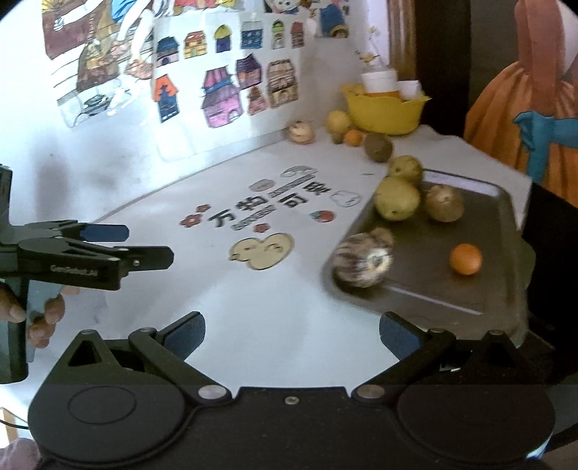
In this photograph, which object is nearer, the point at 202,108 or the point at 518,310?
the point at 518,310

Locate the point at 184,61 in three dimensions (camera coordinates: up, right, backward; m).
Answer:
(0.305, -0.175, -0.333)

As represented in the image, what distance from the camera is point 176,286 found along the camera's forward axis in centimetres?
26.6

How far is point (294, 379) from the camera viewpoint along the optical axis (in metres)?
0.19

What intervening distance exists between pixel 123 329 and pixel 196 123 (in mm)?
352

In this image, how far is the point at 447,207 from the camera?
0.28 meters

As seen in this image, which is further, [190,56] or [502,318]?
[190,56]

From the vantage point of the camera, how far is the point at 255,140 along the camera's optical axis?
1.682 feet

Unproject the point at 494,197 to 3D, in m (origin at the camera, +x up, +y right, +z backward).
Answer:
(0.080, 0.311, -0.325)

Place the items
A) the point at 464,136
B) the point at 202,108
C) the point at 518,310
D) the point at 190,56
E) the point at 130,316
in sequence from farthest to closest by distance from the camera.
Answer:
the point at 464,136
the point at 202,108
the point at 190,56
the point at 130,316
the point at 518,310

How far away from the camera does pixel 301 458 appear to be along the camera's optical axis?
0.04 metres

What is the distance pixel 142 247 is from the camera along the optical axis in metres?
0.18

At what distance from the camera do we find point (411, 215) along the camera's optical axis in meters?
0.32

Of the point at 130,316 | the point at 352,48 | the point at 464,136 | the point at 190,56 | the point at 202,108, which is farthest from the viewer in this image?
the point at 464,136

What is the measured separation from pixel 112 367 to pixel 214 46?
482 mm

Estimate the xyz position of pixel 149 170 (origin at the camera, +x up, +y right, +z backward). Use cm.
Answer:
(13.5, -24.5, -40.2)

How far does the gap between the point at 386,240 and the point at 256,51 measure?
1.373 feet

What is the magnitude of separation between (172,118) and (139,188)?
0.13 m

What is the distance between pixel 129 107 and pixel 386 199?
1.316ft

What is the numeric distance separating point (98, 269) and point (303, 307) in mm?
170

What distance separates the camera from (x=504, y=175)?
0.40m

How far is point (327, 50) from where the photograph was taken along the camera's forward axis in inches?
19.49
